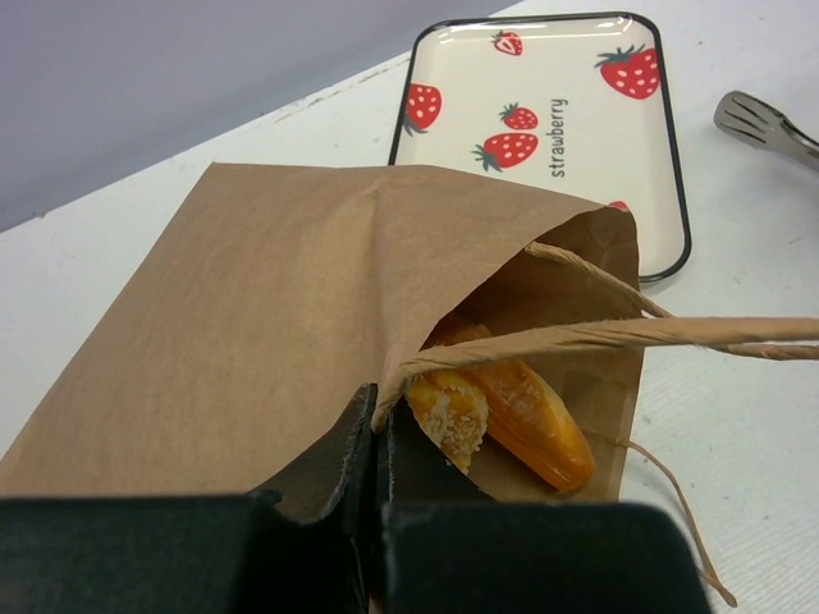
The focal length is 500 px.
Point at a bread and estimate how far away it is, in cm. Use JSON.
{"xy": [518, 407], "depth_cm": 30.0}
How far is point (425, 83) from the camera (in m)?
0.552
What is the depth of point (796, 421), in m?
0.341
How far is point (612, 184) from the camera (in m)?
0.455
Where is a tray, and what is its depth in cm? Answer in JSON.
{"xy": [563, 53], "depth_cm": 54.9}
